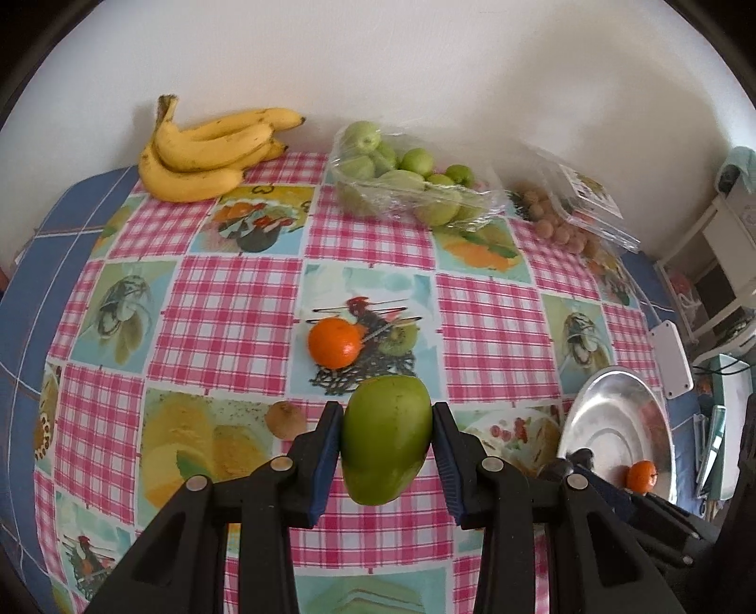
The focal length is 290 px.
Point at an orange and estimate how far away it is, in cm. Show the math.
Position in the image: (334, 342)
Endpoints: (310, 331), (357, 355)
Size in the image = sqrt((357 - 310)^2 + (355 - 331)^2) = 53 px
Physical size: about 3.6 cm
Distance = focal length * physical size / size in the image = 290 * 3.6 / 53 = 19.7 cm
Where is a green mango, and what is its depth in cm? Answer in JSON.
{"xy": [387, 427], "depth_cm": 9.9}
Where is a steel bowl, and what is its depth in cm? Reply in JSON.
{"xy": [618, 418], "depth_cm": 23.7}
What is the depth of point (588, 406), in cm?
23.3
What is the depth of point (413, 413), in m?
0.104
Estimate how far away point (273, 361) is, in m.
0.207
